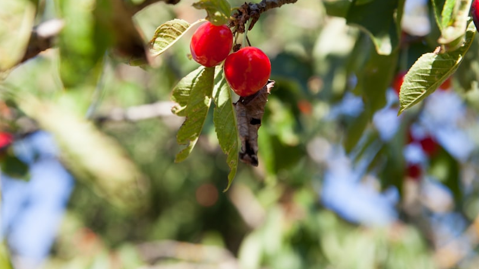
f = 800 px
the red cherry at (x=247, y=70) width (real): 0.8 in
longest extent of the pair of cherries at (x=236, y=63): 1.5 in
